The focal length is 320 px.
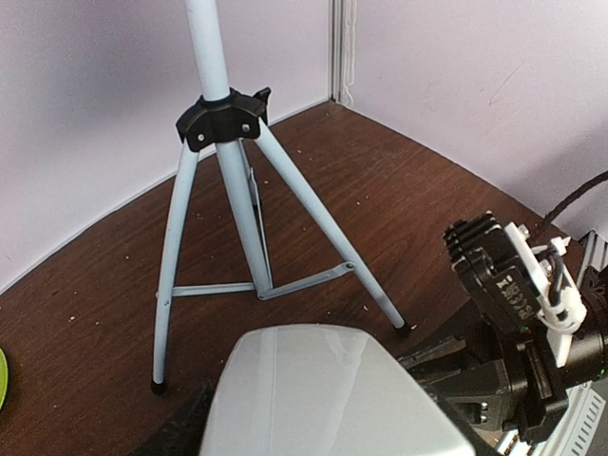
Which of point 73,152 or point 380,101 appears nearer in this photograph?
point 73,152

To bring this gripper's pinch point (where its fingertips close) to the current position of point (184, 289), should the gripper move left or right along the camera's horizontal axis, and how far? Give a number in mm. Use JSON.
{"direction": "left", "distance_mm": 127}

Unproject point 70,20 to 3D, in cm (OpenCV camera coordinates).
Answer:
(-37.3, -33.5, 31.7)

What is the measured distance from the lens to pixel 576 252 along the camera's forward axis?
458 mm

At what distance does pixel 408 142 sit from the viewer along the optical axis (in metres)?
0.659

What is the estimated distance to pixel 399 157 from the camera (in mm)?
624

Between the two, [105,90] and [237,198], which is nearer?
[237,198]

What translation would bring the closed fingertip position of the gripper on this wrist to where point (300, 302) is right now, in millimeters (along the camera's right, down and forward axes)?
(-16, 33, 326)

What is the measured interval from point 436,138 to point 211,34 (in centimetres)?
64.9

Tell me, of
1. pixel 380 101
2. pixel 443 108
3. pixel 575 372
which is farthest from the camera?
pixel 380 101

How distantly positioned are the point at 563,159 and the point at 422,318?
0.428 metres

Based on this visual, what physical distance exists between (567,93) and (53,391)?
94.7 centimetres

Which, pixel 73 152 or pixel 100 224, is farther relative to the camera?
pixel 100 224

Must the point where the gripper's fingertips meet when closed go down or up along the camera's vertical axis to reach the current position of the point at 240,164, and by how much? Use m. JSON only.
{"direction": "up", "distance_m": 0.110}

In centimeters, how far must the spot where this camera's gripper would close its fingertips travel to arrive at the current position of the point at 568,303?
11.6

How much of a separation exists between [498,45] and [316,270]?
20.76 inches

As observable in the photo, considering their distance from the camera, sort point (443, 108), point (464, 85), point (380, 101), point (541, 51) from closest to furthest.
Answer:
point (541, 51) < point (464, 85) < point (443, 108) < point (380, 101)

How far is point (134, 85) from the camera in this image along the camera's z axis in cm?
46.5

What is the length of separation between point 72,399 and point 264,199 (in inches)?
17.40

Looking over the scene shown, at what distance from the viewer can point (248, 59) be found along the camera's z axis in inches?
23.44

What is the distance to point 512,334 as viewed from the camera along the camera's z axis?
5.81 inches

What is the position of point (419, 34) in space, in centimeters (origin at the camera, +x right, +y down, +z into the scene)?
(22.8, -43.1, 56.1)

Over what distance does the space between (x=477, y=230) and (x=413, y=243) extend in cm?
37.7

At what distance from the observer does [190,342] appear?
38.0 cm

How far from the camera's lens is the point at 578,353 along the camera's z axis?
0.410 feet

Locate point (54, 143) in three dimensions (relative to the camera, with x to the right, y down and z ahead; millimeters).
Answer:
(-440, -160, 409)

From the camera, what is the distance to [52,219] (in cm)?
46.8
